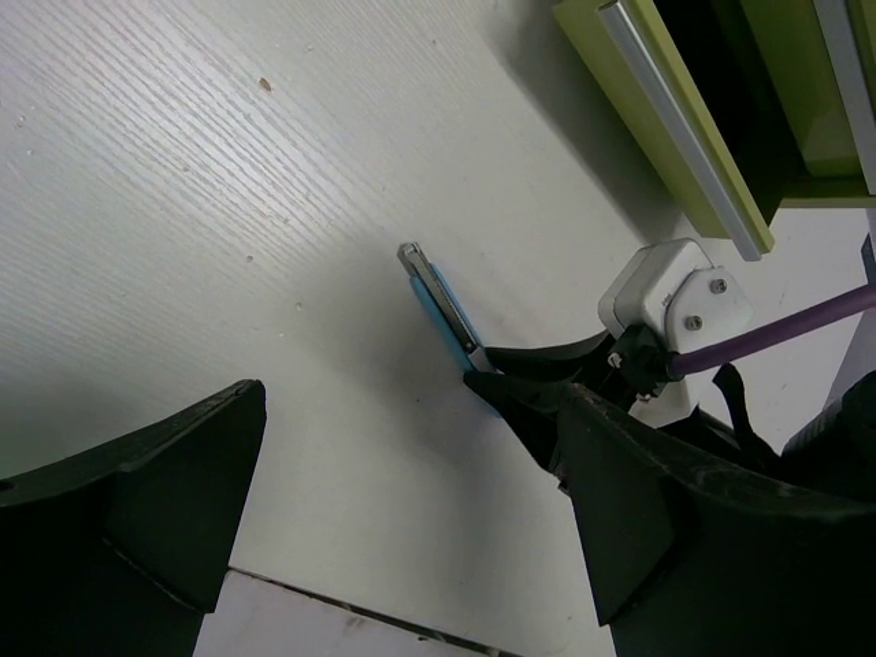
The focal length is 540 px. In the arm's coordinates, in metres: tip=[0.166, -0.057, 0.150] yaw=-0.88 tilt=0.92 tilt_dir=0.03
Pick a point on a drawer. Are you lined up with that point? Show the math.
Drawer: at (676, 67)
Where the gripper would land if it went straight down: (236, 321)
Error right in the image ≈ 0.219 m
Error up in the image ≈ 0.129 m
Image right, in the arm's axes = (cos(yaw), sin(yaw)) = (cos(-0.88), sin(-0.88)) = (0.637, -0.771)
Image up, in the arm's axes = (-sin(yaw), cos(yaw)) = (0.771, 0.637)
Move = error right * image right + error up * image up = 0.219 * (0.637, -0.771) + 0.129 * (0.771, 0.637) = (0.239, -0.087) m
Target = tip + move = (0.166, -0.057) + (0.239, -0.087) = (0.405, -0.144) m
Length of the move = sqrt(0.239^2 + (-0.087)^2) = 0.254 m
Lined up (within 0.02 m)? 0.254 >= 0.02, so no
